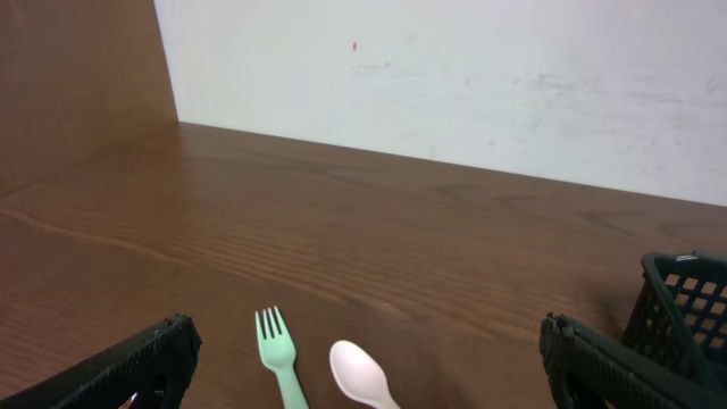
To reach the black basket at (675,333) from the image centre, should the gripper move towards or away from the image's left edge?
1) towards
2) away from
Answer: 2
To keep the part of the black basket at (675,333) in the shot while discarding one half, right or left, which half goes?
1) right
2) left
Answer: 2
